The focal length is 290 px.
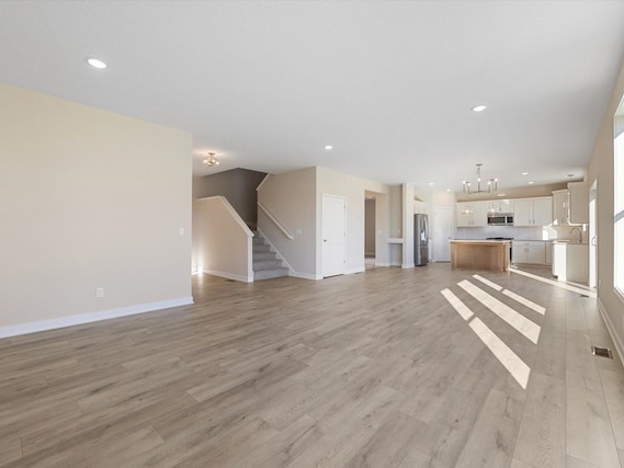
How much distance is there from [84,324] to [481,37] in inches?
200

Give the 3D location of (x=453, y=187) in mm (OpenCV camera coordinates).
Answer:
(4977, -1616, 10158)

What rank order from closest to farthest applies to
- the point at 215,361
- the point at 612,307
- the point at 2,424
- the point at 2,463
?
1. the point at 2,463
2. the point at 2,424
3. the point at 215,361
4. the point at 612,307

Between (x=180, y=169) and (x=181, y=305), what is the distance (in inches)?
83.6

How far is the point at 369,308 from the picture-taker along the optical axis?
168 inches

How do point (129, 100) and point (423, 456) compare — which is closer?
point (423, 456)

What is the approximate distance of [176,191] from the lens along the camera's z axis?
175 inches

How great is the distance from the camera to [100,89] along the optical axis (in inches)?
125

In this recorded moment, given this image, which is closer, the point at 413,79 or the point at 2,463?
the point at 2,463

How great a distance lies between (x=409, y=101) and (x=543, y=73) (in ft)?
4.13

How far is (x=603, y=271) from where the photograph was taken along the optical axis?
394cm

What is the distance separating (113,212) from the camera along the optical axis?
3827 millimetres

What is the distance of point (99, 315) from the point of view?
12.1 ft

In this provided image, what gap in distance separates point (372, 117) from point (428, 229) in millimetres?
7214

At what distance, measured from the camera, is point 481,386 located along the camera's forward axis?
6.98ft

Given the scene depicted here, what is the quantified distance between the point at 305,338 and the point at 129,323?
2251 millimetres

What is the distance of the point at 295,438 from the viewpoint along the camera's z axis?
5.20ft

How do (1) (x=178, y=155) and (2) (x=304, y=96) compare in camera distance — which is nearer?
(2) (x=304, y=96)

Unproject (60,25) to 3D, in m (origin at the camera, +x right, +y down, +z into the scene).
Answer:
(-1.92, -1.59, 2.19)

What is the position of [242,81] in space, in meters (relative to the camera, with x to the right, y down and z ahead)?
(-0.72, -1.59, 3.00)

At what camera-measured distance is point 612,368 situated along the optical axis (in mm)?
2412

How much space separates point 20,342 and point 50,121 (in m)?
2.48

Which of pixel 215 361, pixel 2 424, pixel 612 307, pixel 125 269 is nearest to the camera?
pixel 2 424
